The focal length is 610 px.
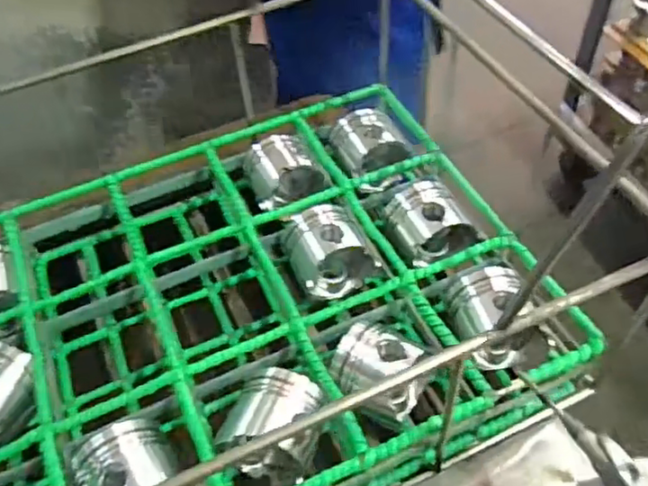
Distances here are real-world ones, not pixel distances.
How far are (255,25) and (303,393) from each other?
0.65 meters

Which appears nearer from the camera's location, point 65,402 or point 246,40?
point 65,402

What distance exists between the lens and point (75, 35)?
1.23 meters

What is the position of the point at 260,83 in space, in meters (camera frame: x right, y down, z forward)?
(-0.112, -0.283, 1.084)

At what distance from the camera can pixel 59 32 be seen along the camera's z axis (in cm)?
121.0

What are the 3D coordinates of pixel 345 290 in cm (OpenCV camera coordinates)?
(2.6, 5.8, 74.9)

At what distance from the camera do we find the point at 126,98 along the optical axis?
137.4cm

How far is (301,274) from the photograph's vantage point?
0.73 m

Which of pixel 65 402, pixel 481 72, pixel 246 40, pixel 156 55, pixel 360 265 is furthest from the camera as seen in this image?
pixel 481 72

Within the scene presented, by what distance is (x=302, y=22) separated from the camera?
1.03 m

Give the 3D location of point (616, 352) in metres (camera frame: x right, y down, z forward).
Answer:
(0.686, 0.256, 1.432)

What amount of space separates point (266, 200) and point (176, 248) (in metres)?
0.14

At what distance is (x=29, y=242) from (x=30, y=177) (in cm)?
71.3

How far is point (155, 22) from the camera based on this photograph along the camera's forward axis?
1.26 m

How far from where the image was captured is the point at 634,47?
142.1 cm

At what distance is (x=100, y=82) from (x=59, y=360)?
2.639ft

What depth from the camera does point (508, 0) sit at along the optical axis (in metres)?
2.58

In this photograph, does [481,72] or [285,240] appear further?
[481,72]

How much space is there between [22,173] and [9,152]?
0.191 feet

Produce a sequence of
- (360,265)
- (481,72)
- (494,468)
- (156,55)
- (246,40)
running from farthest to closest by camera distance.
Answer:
(481,72), (156,55), (246,40), (360,265), (494,468)

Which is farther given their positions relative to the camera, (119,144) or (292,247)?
(119,144)

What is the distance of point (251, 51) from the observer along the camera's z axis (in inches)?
41.29

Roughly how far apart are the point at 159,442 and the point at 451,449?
11.84 inches
